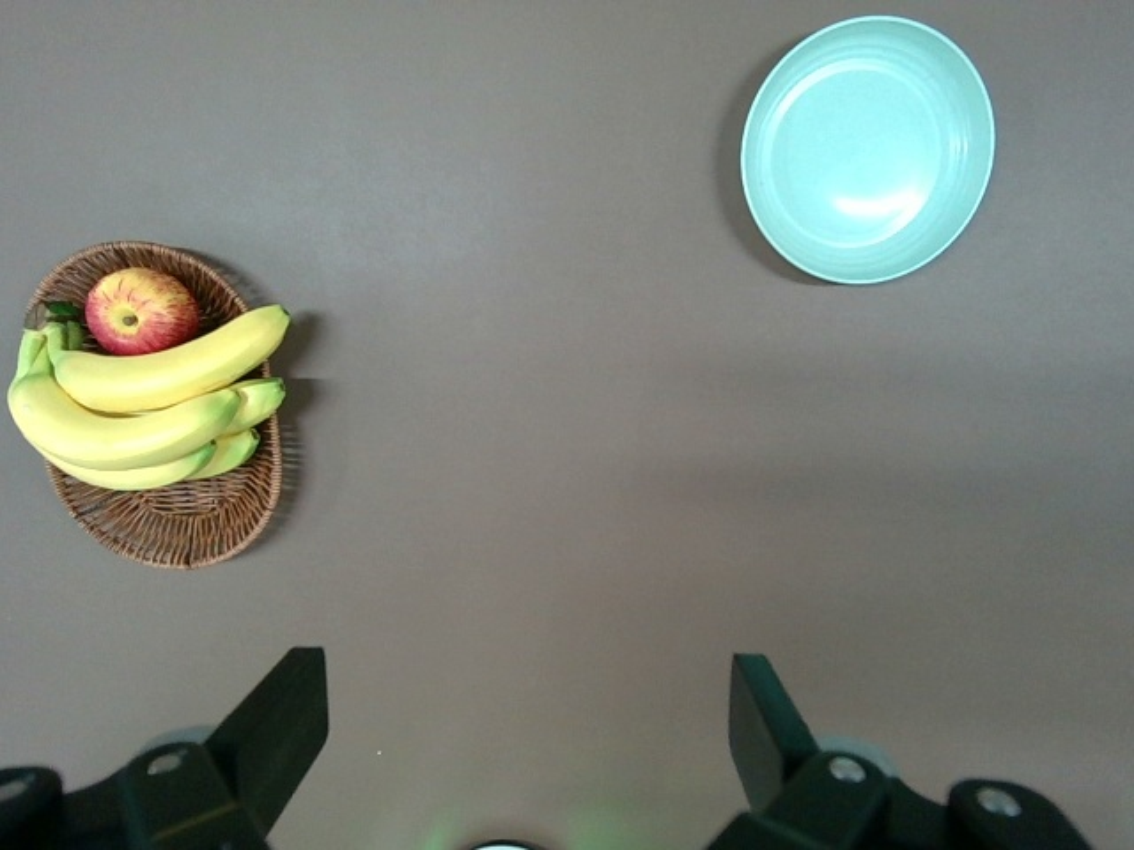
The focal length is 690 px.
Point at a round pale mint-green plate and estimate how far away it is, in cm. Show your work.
Pixel: (869, 149)
Opposite edges: (739, 150), (994, 150)
Size in the image = 994 − 739 = 255 px
Actual size ≈ 20.0 cm
Distance from the camera = focal length × actual size ÷ size in the image = 690 × 20.0 ÷ 255 = 54.1 cm
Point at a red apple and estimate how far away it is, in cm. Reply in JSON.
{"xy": [142, 312], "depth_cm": 51.4}
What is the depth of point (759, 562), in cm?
63.1
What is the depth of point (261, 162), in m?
0.557
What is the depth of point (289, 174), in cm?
55.9
